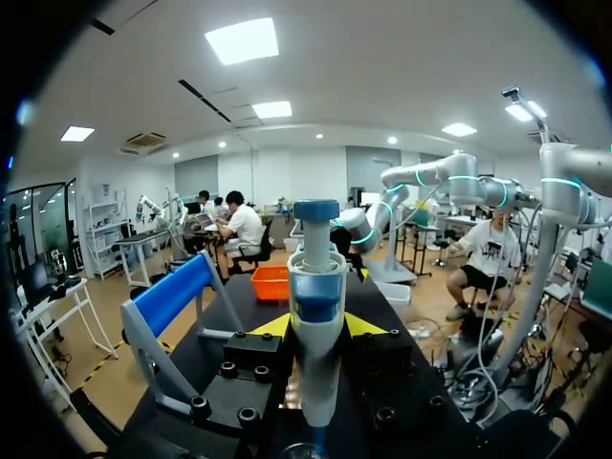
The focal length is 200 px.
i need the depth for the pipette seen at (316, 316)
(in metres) 0.08 m.
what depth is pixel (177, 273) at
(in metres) 0.33 m.
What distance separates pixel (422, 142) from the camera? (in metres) 4.34 m.
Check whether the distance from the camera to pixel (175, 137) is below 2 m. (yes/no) No.
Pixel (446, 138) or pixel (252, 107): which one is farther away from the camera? Pixel (446, 138).
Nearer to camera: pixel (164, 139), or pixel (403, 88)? Pixel (403, 88).
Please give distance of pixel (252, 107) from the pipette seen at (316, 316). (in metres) 3.42 m.
